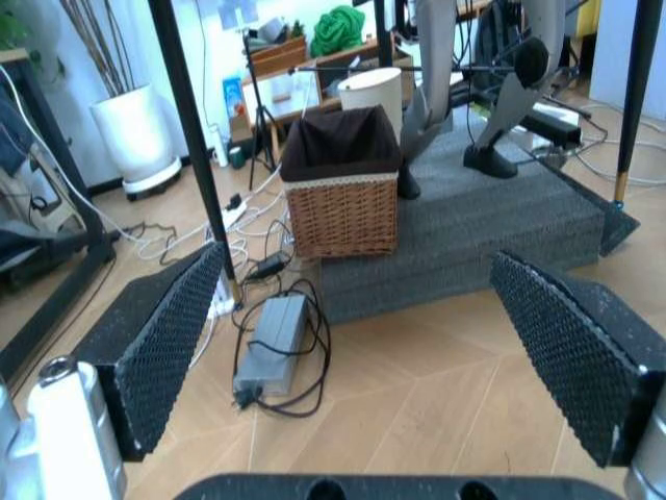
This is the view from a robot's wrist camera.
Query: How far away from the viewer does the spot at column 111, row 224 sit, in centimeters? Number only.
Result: 215.6
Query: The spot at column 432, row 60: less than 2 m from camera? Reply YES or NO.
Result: YES
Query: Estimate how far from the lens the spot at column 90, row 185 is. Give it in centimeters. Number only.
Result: 273.2
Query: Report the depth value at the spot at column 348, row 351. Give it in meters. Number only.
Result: 0.938
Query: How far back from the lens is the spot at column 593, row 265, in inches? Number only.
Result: 37.4
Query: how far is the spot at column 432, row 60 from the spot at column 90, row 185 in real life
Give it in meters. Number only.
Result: 2.876
